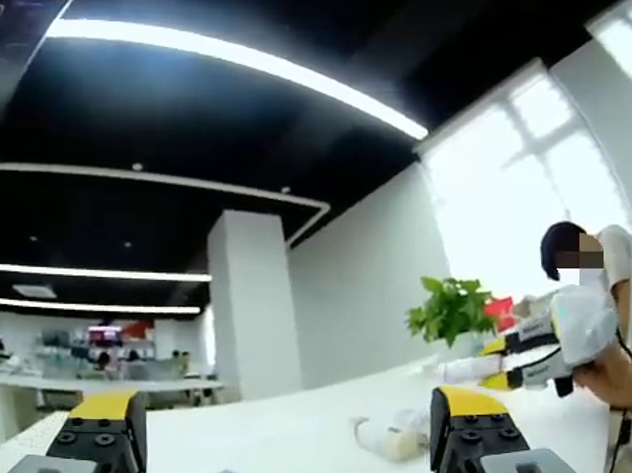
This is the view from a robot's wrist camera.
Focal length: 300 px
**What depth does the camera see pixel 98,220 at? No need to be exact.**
It's 299 cm away.

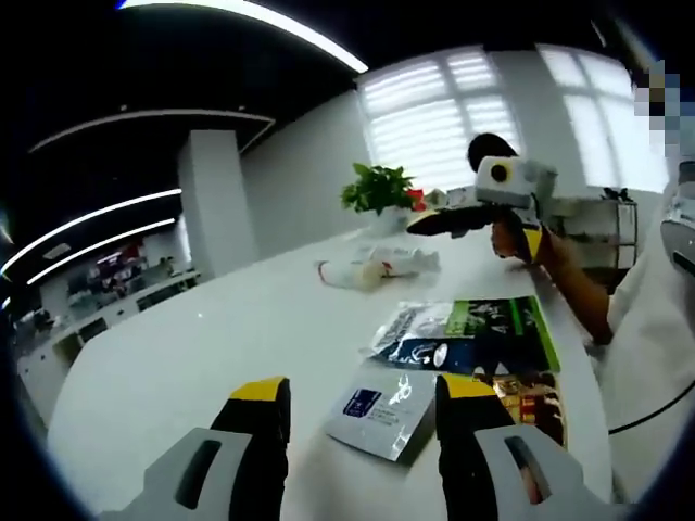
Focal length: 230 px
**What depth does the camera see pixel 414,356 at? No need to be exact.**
It's 17 cm away.

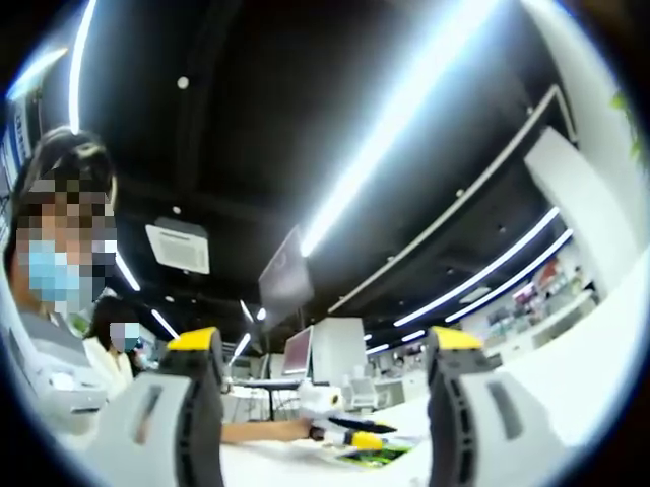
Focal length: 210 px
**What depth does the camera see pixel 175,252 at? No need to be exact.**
It's 235 cm away.

